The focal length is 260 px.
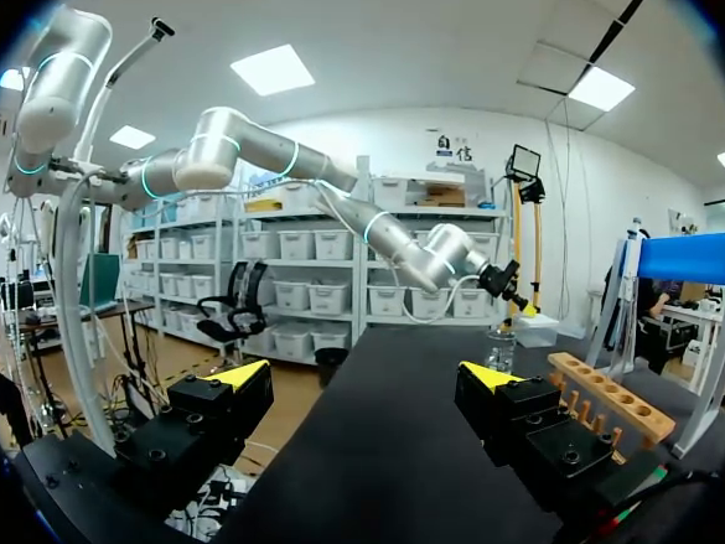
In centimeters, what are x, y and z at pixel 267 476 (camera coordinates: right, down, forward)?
(-9.6, 20.3, 18.8)

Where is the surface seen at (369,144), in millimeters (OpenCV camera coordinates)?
(73, -1305, 2452)

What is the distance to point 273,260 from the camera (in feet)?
6.876

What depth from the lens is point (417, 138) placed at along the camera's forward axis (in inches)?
92.85

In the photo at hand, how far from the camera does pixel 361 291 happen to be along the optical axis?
1.986 m

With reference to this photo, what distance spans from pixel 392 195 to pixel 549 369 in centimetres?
172.6

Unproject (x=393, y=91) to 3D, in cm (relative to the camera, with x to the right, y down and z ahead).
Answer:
(29.9, -178.2, 211.8)

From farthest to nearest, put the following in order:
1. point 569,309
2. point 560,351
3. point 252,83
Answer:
1. point 569,309
2. point 252,83
3. point 560,351

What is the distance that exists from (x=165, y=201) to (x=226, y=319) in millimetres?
1956

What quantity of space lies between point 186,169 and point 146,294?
11.180 feet

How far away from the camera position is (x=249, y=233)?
2113mm

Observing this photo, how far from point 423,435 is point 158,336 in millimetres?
3478

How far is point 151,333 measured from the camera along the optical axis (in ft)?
8.238

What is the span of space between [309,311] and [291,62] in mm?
2113

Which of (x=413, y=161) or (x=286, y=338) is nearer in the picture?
(x=286, y=338)

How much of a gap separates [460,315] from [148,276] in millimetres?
3672

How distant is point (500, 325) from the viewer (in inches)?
69.36

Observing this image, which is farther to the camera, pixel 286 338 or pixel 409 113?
pixel 409 113

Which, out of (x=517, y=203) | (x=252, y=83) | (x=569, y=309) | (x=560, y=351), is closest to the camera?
(x=560, y=351)

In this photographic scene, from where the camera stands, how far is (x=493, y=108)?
2124mm

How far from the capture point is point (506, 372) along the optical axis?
410mm

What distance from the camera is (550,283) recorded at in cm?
211.5

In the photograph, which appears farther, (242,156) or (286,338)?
(286,338)
